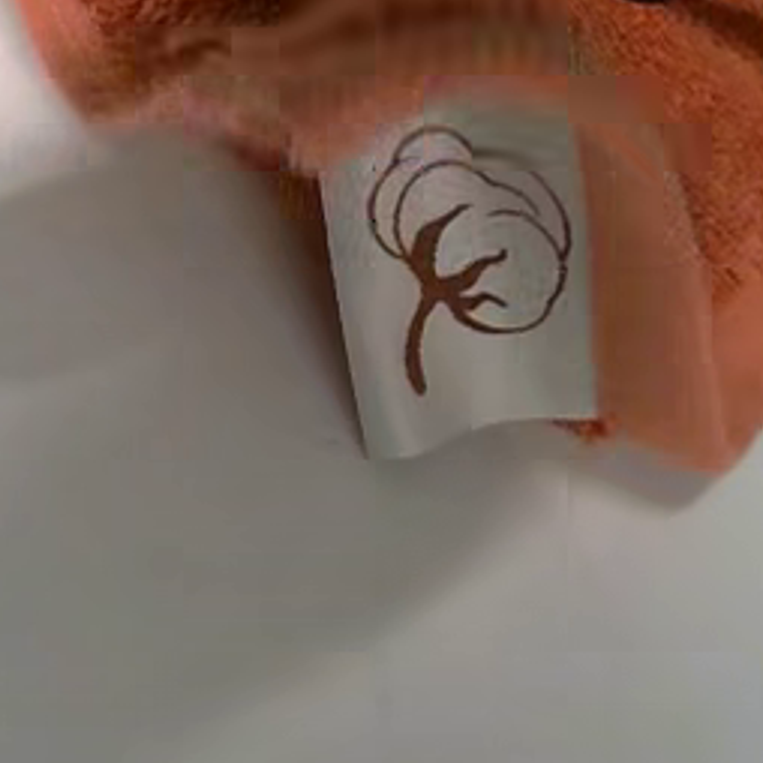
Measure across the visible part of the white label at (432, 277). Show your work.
Real size: about 3.7 cm
Endpoints: (338, 295), (589, 248)
Apparent size = sqrt((589 - 338)^2 + (295 - 248)^2) = 255 px
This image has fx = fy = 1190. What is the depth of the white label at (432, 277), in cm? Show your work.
Depth = focal length * real size / apparent size = 1190 * 3.7 / 255 = 17.3 cm
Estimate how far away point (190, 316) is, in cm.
16.6
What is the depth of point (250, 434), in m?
0.161
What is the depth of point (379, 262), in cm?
16.2
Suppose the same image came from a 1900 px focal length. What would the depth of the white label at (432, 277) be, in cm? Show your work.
Depth = focal length * real size / apparent size = 1900 * 3.7 / 255 = 27.6 cm
